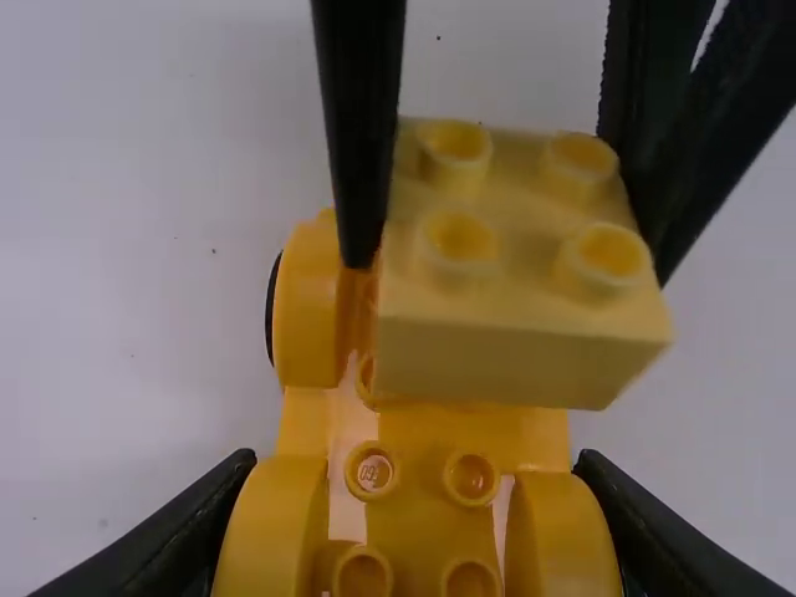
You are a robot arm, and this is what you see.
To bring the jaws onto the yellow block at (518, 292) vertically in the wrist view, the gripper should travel 0.05m up.
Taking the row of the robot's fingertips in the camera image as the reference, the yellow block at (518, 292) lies above it.
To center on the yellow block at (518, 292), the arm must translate right.
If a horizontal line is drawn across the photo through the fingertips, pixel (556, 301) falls above it.
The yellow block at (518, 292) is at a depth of 0.06m.
